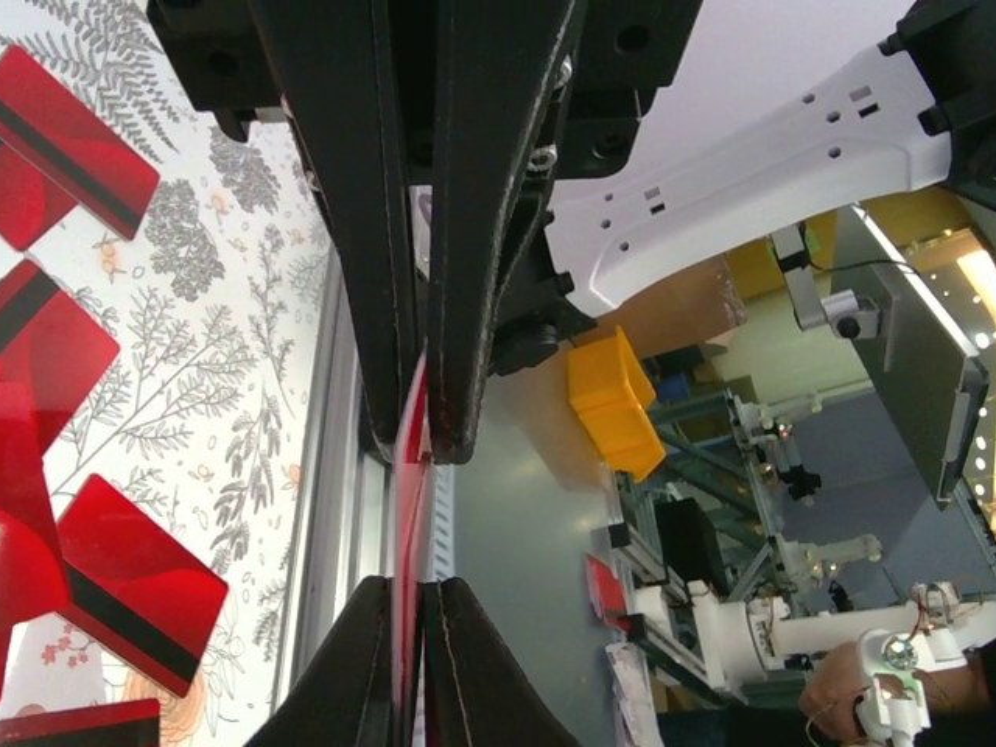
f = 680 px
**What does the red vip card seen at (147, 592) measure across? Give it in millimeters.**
50 mm

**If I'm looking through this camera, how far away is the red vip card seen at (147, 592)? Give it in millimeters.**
274 mm

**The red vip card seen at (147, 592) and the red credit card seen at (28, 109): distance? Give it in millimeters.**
218 mm

